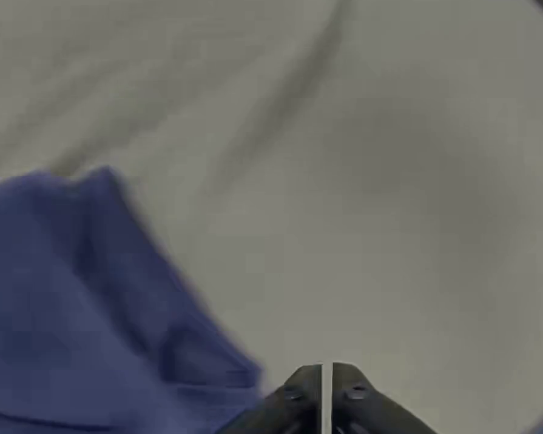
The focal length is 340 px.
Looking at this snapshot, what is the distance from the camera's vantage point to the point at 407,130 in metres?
0.251

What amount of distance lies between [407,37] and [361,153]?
0.166 metres

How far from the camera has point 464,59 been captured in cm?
31.8

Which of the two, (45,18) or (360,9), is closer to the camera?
(45,18)

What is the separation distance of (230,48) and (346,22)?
12.0cm

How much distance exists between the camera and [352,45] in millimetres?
265

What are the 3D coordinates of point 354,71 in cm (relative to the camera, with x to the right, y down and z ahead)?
(6.3, -11.7, 25.4)

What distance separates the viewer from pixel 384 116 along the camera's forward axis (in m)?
0.249

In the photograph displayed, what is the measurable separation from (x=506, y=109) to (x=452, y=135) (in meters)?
0.119

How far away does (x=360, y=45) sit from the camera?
0.269 m

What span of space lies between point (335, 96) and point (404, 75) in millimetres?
86

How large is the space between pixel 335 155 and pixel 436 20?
0.866 feet

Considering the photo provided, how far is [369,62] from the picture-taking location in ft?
0.866

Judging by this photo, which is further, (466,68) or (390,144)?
(466,68)

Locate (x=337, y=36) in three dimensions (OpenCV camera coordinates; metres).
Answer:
(0.052, -0.155, 0.265)

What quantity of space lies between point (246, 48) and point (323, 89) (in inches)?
2.53

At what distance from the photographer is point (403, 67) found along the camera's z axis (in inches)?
10.84

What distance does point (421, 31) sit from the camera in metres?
0.312

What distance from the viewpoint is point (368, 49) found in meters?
0.270

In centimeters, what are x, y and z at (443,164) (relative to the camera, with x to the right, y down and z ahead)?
(13.7, -4.3, 25.0)
